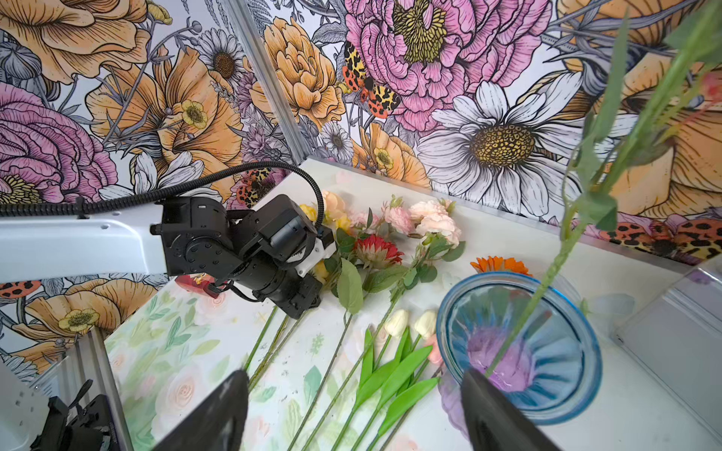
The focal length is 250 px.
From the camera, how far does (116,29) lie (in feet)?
1.586

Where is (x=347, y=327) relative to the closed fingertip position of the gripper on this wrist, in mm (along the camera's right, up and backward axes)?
(-13, -97, -339)

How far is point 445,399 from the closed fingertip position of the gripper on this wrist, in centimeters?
28.5

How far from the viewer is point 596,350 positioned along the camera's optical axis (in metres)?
0.162

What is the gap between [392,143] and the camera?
59.4 cm

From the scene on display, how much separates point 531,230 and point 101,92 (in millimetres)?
861

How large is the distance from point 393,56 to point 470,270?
38.4 centimetres

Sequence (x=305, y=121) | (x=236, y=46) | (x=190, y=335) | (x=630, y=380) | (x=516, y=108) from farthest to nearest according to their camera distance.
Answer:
(x=305, y=121) > (x=236, y=46) > (x=190, y=335) > (x=516, y=108) > (x=630, y=380)

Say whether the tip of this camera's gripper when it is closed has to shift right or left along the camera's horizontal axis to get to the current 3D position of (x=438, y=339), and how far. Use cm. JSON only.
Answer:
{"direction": "right", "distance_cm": 6.3}

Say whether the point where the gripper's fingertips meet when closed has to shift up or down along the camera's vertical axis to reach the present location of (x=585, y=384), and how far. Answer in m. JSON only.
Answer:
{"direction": "down", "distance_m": 0.035}

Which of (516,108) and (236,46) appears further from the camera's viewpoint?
(236,46)

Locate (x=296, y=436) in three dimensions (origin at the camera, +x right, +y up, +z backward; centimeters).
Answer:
(-8.4, -27.3, -36.7)

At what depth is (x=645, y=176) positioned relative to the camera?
346 millimetres

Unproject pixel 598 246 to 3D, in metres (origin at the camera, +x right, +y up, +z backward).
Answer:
(0.406, -0.016, -0.418)

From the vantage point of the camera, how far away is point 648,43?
275 mm

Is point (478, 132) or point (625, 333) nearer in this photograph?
point (625, 333)

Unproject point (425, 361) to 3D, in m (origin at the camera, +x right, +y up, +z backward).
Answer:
(0.106, -0.174, -0.375)

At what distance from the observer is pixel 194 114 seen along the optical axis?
616 mm

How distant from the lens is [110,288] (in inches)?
23.94

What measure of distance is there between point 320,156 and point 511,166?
564 millimetres

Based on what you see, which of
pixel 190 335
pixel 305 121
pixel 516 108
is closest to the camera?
pixel 516 108

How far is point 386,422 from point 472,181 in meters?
0.438

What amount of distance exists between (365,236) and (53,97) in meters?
0.612

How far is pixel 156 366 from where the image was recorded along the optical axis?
1.635ft

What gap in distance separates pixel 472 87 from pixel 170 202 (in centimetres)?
45.7

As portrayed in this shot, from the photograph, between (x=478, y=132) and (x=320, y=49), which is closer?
(x=478, y=132)

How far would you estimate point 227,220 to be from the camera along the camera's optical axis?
0.329m
